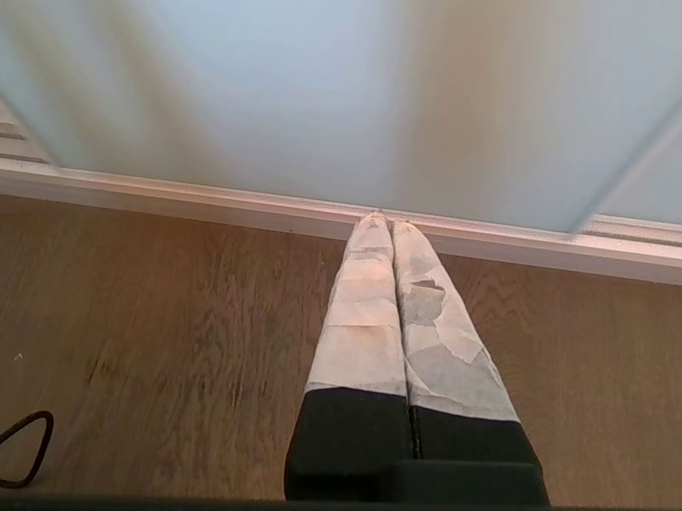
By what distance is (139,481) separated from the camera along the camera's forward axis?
2.115ft

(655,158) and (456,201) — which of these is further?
(456,201)

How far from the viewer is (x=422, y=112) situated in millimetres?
552

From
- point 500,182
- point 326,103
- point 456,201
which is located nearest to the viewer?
point 326,103

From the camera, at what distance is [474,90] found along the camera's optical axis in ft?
1.68

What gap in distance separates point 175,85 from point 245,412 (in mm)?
456

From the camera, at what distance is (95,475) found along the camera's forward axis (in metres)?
0.65

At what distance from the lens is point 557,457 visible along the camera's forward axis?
2.193 feet

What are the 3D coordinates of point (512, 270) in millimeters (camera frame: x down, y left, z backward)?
(26, -290, -795)

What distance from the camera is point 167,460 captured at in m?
0.66

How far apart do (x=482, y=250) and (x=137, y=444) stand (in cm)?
60.7

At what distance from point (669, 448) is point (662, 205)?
1.170 feet

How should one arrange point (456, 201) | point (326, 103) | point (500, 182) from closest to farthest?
point (326, 103), point (500, 182), point (456, 201)

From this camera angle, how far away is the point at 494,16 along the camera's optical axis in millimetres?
431

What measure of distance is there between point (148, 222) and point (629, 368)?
0.83 m

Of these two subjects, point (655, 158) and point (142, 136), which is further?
point (142, 136)

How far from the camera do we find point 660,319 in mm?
762

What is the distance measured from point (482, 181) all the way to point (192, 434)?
54.3cm

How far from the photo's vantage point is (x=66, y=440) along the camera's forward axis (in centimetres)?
66.6

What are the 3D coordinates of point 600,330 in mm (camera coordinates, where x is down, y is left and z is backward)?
(122, -419, -753)

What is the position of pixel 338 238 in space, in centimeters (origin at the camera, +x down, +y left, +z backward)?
(-2.8, 0.5, -80.6)

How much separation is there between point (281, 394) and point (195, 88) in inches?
17.26

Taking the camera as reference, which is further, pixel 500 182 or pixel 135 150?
pixel 135 150
